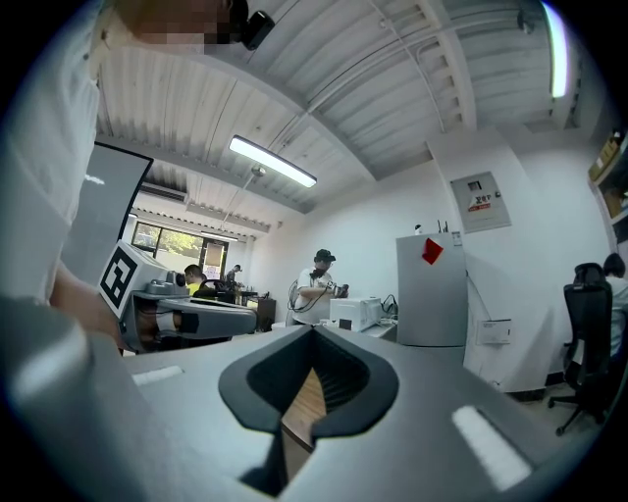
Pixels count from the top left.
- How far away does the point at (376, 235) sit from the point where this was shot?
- 199.0 centimetres
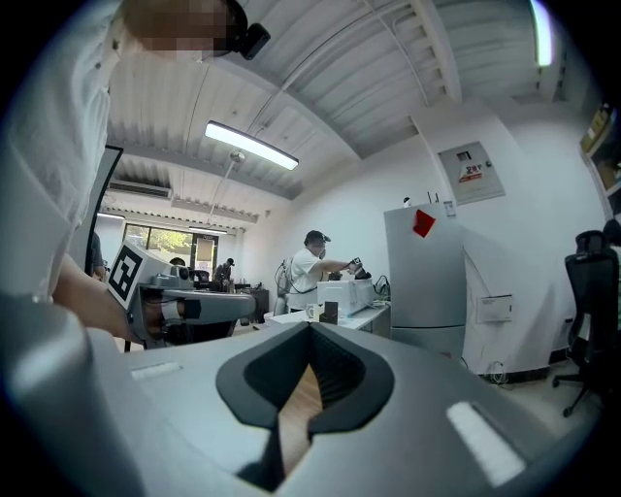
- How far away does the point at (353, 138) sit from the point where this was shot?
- 178.0 centimetres
